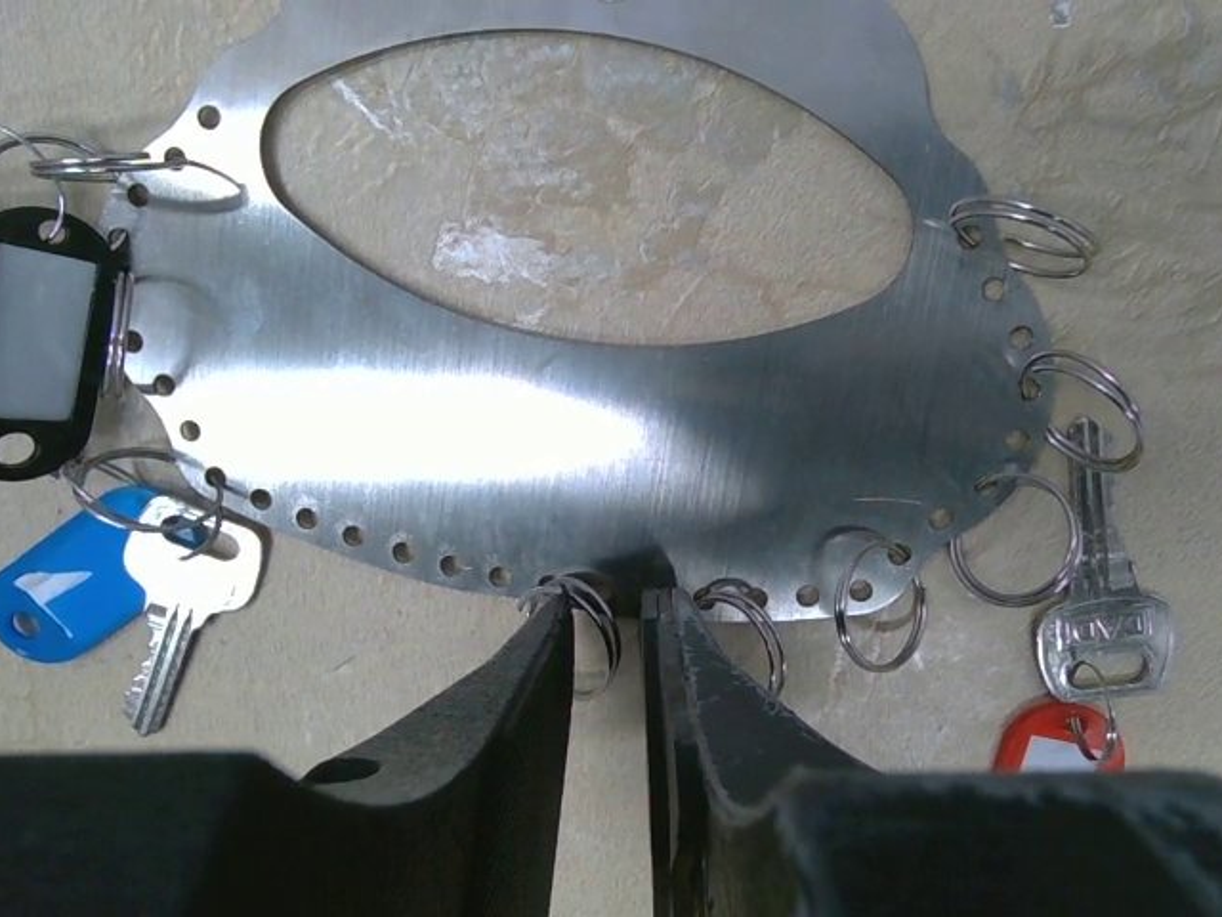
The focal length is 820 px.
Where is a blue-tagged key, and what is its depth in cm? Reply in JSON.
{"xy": [63, 600], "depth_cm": 16.1}
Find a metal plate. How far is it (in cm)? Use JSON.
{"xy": [480, 453], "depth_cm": 15.4}
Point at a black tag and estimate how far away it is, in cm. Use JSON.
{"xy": [35, 300], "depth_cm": 14.0}
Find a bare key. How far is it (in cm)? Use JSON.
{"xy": [197, 583], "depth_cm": 16.1}
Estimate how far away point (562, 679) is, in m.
0.115
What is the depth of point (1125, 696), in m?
0.153
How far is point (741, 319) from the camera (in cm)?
14.7
